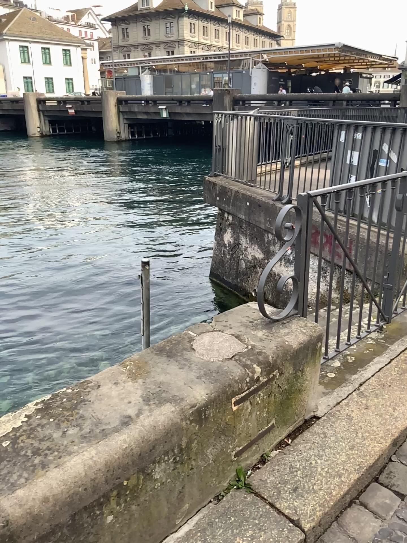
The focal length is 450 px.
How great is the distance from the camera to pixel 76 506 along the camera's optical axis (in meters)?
1.25

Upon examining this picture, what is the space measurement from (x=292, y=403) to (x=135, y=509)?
0.89 meters

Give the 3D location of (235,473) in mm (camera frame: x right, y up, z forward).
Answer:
(129, -820, 1789)

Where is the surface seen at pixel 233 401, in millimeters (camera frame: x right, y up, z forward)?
(115, -509, 1701)

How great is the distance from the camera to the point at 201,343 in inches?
74.8

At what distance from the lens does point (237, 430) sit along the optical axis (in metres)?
1.77

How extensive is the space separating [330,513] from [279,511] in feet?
0.72

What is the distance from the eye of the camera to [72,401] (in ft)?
5.02

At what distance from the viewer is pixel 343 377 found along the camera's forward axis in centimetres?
247

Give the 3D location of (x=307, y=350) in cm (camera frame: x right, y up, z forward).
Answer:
(47, -38, 203)

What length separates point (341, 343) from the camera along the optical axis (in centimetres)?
279

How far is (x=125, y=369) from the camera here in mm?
1706

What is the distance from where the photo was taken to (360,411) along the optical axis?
7.20 ft

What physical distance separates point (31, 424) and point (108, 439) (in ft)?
0.85

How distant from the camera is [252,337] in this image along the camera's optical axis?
77.4 inches

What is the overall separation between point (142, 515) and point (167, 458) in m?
0.19

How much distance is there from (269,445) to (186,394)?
0.60 metres
